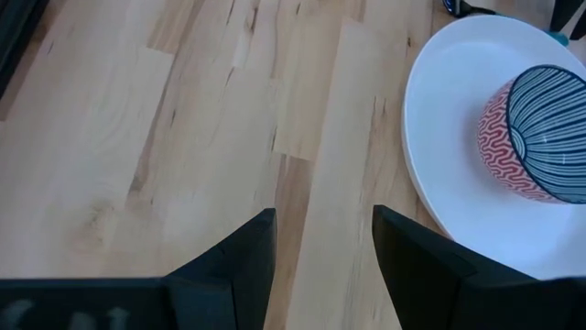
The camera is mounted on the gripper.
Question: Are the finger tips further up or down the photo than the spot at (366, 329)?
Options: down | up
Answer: up

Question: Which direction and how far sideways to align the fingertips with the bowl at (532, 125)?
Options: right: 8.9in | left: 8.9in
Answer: right: 8.9in

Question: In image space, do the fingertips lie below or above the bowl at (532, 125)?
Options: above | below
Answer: below

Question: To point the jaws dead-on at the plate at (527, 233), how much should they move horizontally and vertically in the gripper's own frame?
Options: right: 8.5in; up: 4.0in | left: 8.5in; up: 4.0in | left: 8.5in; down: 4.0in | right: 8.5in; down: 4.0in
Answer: right: 8.5in; down: 4.0in

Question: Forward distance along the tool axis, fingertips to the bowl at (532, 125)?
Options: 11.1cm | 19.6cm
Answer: 19.6cm

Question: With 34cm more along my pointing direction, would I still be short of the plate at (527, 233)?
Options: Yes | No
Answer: No

